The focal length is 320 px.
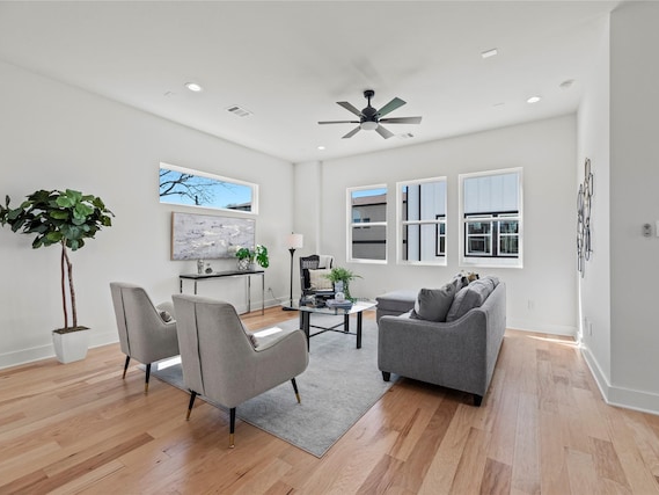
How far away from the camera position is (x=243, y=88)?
364 cm

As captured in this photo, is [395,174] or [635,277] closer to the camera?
[635,277]

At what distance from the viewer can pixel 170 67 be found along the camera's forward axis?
10.6 feet

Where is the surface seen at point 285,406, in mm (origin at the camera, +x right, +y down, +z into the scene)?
(-332, 1211, 2427)

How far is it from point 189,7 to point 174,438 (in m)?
3.04

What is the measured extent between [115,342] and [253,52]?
3797mm

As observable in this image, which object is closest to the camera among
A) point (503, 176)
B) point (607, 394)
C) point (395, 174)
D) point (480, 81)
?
point (607, 394)

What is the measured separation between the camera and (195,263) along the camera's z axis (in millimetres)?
5024

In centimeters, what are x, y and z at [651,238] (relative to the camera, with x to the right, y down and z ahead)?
(235, -7, 224)

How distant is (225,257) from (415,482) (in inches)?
178

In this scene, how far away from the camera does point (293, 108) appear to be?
13.6 ft

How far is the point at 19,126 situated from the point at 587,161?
5965mm

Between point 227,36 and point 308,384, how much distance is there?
3078mm

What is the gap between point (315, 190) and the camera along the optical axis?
6.74 meters

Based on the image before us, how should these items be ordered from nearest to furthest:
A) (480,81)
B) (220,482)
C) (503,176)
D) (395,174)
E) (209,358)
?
(220,482) < (209,358) < (480,81) < (503,176) < (395,174)

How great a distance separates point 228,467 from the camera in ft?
5.84

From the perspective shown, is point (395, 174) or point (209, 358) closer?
point (209, 358)

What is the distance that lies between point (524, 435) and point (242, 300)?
15.4 ft

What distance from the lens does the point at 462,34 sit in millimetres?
2635

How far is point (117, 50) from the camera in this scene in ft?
9.69

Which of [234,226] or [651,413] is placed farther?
[234,226]

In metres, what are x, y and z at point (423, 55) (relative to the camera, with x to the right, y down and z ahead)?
(0.88, -1.80, 2.94)

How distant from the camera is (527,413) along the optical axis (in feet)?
7.48
